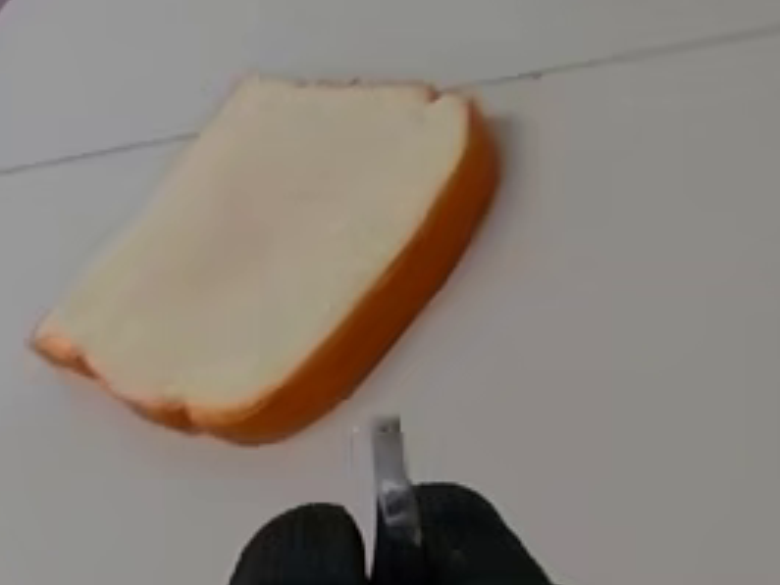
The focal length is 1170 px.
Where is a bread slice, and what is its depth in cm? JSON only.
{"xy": [322, 210], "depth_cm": 28.1}
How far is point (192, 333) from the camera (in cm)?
28.7
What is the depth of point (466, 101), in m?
0.267
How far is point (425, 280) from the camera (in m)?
0.252
